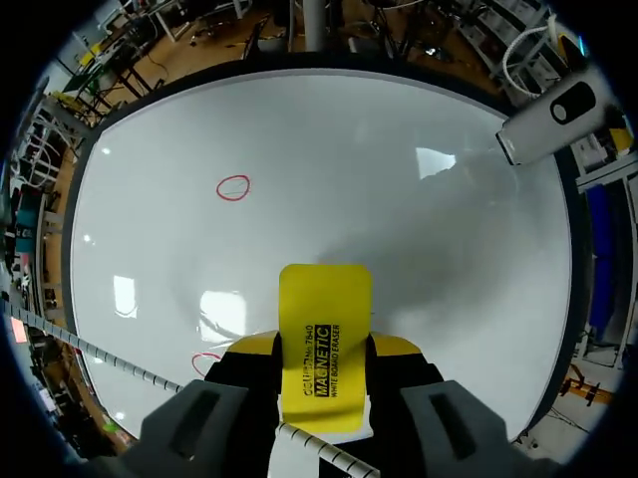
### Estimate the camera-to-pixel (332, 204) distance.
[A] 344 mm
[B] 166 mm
[B] 166 mm

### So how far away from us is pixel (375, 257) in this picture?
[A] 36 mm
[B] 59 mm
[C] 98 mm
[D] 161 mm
[D] 161 mm

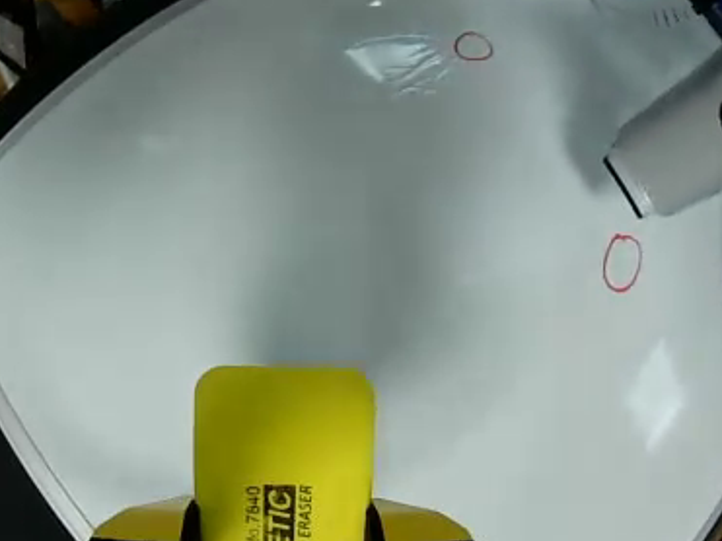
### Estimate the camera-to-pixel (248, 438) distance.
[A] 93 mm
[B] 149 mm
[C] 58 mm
[A] 93 mm

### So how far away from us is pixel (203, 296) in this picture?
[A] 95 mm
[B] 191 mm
[B] 191 mm

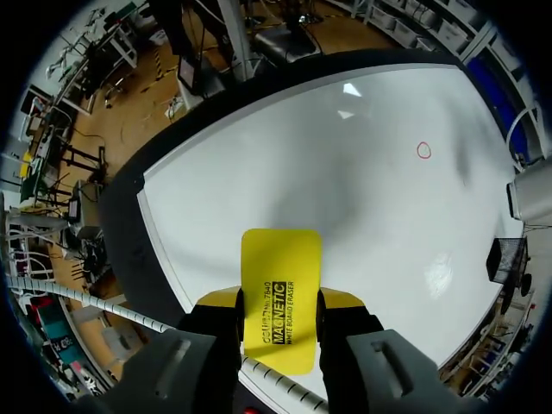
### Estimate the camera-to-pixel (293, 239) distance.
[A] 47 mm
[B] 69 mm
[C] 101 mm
[C] 101 mm

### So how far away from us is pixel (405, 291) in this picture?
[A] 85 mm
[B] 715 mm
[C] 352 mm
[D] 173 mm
[D] 173 mm

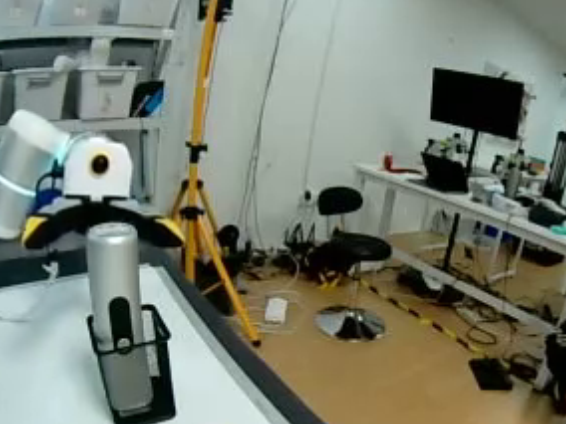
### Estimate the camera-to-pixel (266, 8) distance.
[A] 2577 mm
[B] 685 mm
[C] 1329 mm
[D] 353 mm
[A] 2577 mm

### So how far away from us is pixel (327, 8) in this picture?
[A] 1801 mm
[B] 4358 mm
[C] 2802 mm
[C] 2802 mm

